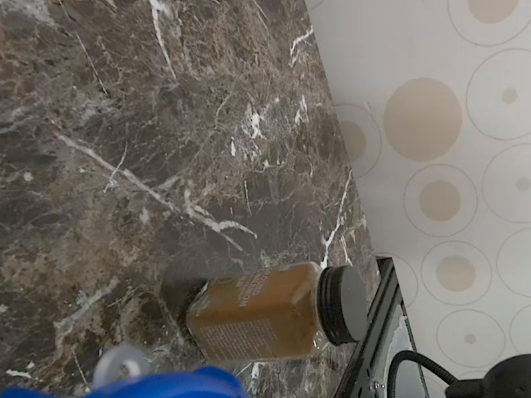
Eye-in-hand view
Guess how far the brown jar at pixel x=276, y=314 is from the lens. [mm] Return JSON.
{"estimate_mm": 256}
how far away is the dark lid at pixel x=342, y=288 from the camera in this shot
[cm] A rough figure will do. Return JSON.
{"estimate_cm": 25}
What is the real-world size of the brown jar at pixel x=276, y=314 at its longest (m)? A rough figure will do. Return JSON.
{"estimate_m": 0.11}
